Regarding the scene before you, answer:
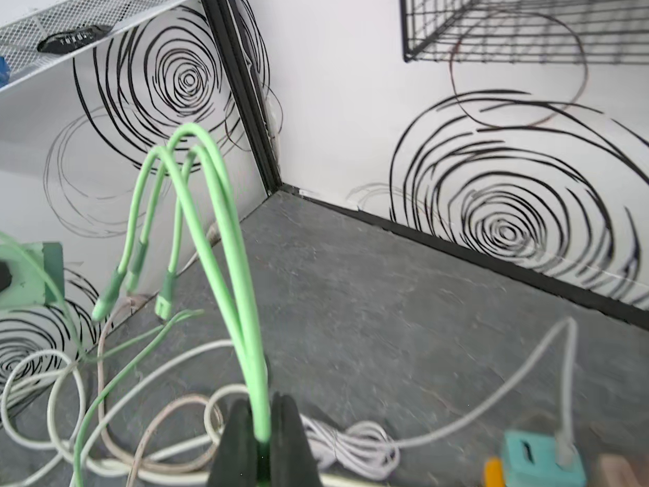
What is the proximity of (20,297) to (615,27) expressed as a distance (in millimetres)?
496

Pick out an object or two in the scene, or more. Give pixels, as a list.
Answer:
- green cable [231,239]

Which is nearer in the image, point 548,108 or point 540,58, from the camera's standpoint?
point 540,58

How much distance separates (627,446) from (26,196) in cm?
69.1

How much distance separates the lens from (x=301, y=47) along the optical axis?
529mm

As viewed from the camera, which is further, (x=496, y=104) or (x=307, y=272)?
(x=307, y=272)

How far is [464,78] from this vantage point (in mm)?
418

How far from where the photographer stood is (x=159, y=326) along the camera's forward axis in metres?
0.51

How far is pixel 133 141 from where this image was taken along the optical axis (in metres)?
0.51

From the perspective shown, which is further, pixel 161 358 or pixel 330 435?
pixel 161 358

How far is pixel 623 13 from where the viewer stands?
31.6 cm

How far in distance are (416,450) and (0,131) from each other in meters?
0.59

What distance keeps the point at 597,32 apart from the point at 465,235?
26.2 centimetres

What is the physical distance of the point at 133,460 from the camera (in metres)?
0.36

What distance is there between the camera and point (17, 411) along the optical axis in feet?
1.44

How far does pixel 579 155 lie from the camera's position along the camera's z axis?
400 mm

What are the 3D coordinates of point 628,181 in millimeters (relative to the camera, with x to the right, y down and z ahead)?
(281, -58, 389)

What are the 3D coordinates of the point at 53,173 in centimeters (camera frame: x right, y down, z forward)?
(-39.2, -9.3, 43.5)
